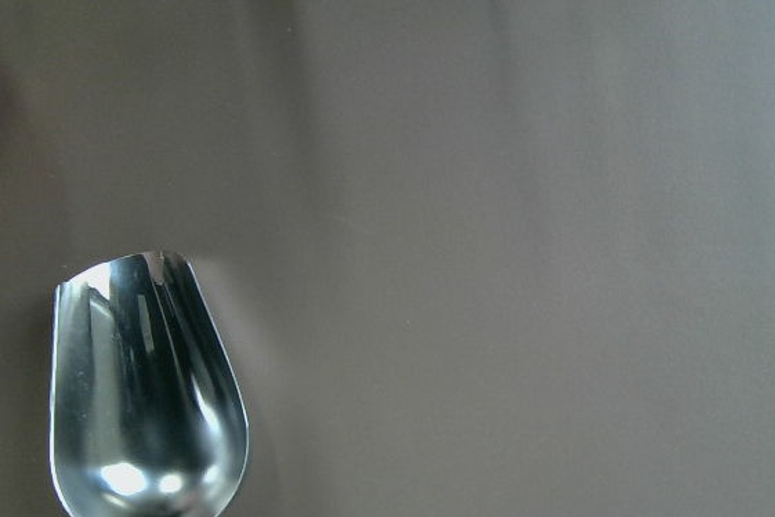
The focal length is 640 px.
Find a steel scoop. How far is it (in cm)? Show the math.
Pixel: (144, 429)
Edges: (50, 457), (247, 457)
Size in the image = 247 - 50 = 197 px
Real size ≈ 9.6 cm
Depth = focal length × real size / size in the image = 640 × 9.6 / 197 = 31.2 cm
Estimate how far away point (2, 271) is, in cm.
34.0
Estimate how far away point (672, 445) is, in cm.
35.8
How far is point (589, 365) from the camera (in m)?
0.354
